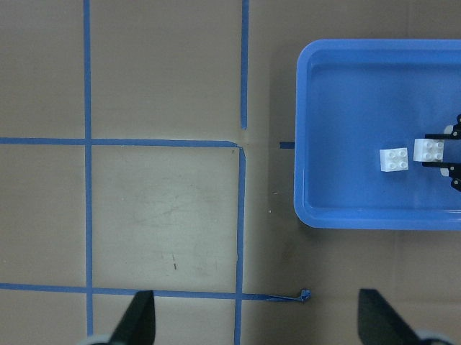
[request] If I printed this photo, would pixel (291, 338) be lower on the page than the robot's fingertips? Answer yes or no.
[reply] Yes.
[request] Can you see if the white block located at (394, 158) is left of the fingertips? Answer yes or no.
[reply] No.
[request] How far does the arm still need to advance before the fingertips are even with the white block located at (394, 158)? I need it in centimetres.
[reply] 32.9cm.
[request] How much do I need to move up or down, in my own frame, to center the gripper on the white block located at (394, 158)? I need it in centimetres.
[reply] 4.3cm up.
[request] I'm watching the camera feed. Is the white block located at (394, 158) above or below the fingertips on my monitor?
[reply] Above.
